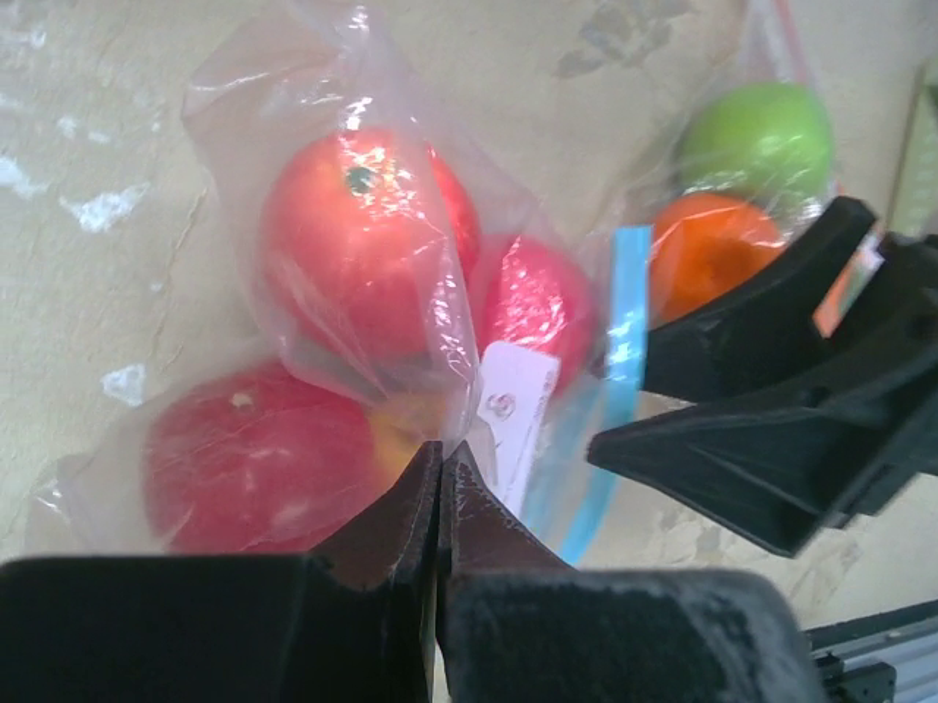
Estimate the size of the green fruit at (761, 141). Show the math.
Physical size ≈ 7.8 cm
Edges: (683, 136), (833, 147)
Size in pixels = √((833 - 683)² + (147 - 136)²) = 150 px
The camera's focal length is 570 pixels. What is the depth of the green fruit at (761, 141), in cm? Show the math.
Distance from the camera = focal length · physical size / size in pixels = 570 · 7.8 / 150 = 29.6 cm
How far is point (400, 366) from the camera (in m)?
0.193
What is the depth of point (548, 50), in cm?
30.9
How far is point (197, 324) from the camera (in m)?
0.243
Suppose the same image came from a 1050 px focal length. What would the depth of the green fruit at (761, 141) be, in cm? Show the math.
Distance from the camera = focal length · physical size / size in pixels = 1050 · 7.8 / 150 = 54.6 cm
